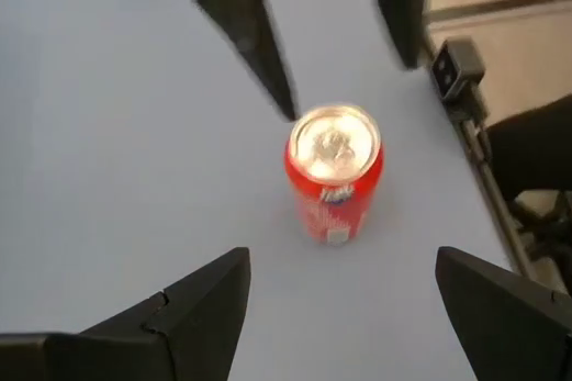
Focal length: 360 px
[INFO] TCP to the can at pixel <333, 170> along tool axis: 9.9 cm
